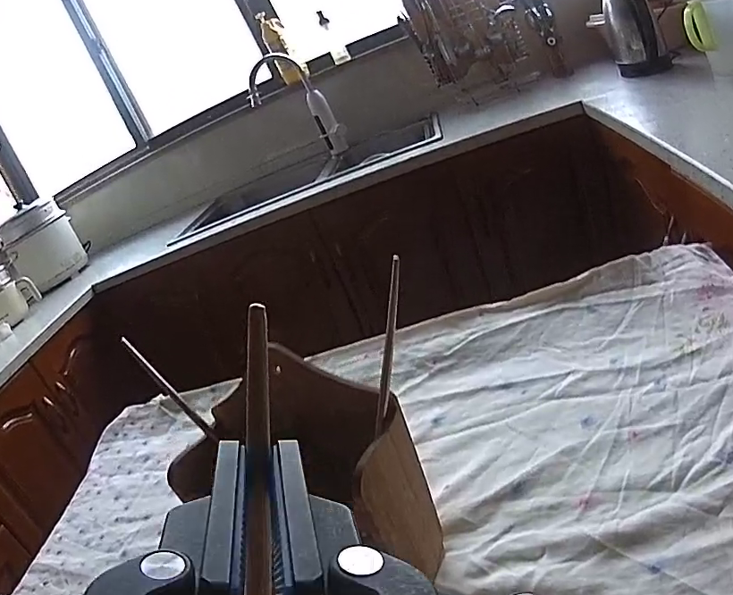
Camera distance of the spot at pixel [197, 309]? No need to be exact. Depth: 1.5 m.
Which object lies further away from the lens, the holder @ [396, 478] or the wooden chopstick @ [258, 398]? Farther: the holder
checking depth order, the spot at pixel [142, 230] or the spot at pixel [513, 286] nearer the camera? The closer one is the spot at pixel [513, 286].
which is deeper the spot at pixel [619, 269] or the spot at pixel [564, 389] the spot at pixel [619, 269]
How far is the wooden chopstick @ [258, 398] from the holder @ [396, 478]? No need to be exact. I'd say 0.2 m.
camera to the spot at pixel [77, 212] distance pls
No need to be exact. It's about 2.1 m away.
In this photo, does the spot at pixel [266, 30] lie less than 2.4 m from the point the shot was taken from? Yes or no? yes
